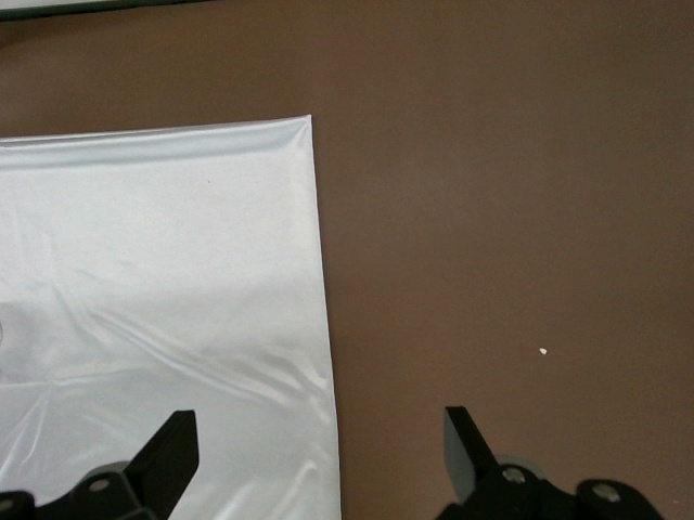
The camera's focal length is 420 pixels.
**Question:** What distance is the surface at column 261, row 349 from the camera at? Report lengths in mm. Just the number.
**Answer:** 589

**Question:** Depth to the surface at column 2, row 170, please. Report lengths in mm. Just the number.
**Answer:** 586

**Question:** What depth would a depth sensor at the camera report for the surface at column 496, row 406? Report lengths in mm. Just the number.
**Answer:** 595

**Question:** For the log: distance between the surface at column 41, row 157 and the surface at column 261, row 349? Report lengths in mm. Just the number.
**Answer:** 411

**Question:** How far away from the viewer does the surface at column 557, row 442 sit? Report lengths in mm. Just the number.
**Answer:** 595

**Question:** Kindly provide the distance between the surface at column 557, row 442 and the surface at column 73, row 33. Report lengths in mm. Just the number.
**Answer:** 892

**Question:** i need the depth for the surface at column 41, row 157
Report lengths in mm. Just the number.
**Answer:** 584

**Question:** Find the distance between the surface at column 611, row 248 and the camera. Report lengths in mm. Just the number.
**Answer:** 580

